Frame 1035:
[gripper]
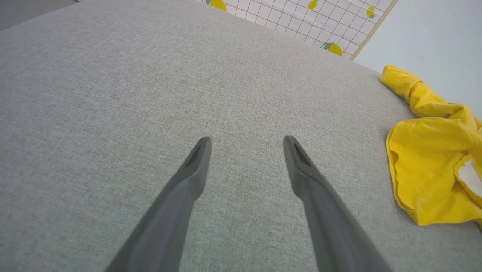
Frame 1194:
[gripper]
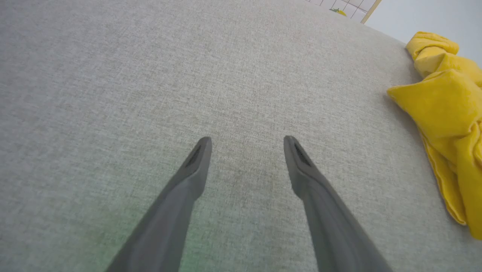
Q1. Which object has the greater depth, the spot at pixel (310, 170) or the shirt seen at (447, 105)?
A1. The shirt seen at (447, 105) is further away.

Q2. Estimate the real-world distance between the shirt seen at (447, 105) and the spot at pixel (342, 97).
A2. It's about 7.8 centimetres.

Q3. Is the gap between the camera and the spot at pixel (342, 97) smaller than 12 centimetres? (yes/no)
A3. No.

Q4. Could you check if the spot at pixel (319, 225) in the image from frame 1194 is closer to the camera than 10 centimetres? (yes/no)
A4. Yes.

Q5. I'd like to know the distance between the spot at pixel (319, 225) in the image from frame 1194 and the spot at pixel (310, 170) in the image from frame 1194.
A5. Roughly 2.2 centimetres in a straight line.

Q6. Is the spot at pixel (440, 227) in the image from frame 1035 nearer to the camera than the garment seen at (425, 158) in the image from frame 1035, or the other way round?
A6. That would be the spot at pixel (440, 227) in the image from frame 1035.

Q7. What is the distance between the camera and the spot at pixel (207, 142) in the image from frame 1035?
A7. I'd say 10.0 centimetres.

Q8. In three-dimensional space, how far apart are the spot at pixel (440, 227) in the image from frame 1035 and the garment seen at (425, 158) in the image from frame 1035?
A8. I get 7.4 centimetres.

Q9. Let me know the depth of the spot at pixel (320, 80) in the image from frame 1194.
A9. It's roughly 16.7 centimetres from the lens.

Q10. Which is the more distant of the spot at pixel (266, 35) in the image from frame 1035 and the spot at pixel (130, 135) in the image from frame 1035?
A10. the spot at pixel (266, 35) in the image from frame 1035

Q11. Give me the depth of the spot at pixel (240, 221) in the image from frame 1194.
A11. I'd say 9.8 centimetres.

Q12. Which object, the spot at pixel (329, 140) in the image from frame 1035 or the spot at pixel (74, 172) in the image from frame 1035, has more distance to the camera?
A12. It's the spot at pixel (329, 140) in the image from frame 1035.

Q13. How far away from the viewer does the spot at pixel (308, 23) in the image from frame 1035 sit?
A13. The depth is 79.5 centimetres.

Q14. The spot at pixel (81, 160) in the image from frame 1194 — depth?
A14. Around 9.2 centimetres.

